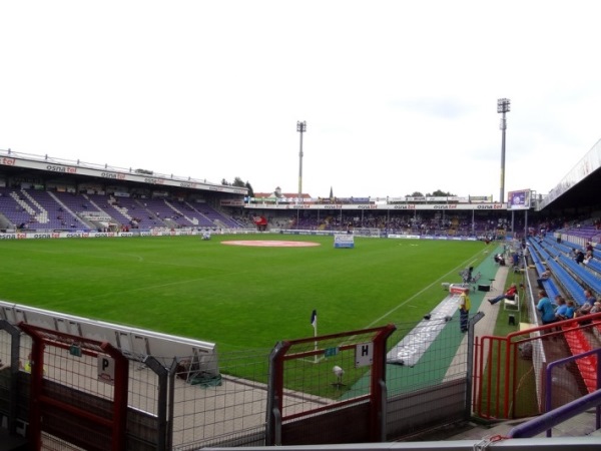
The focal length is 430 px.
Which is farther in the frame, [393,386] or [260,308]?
[260,308]

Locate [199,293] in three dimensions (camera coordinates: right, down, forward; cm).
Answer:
(-426, 286, 1833)

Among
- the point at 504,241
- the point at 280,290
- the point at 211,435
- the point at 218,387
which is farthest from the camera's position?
the point at 504,241

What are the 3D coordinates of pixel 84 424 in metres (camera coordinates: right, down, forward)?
(-2.47, 2.27, 4.96)

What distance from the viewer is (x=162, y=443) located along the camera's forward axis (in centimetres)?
443

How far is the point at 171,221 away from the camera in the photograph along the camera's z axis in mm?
70188

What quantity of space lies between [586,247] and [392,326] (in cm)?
2200

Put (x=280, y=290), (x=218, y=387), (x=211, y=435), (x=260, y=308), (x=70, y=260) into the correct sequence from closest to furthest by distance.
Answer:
(x=211, y=435) → (x=218, y=387) → (x=260, y=308) → (x=280, y=290) → (x=70, y=260)

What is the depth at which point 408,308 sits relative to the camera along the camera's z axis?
53.9 ft

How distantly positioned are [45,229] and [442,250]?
151 feet

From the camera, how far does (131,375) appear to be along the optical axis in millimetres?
8570

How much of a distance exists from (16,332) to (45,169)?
2221 inches

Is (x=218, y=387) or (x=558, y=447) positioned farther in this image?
(x=218, y=387)

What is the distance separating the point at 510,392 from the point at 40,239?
50.7 meters

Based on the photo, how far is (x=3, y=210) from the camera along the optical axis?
5066 cm

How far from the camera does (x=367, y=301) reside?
1739 cm

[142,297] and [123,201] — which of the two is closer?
[142,297]

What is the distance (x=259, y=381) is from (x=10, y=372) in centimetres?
452

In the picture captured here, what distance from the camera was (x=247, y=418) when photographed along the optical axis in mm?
6820

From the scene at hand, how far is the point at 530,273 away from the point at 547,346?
20201 millimetres

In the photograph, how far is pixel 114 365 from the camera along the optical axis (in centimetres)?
461

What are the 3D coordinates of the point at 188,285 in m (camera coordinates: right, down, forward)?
(-5.23, 2.79, 20.30)

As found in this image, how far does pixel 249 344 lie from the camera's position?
36.9 ft
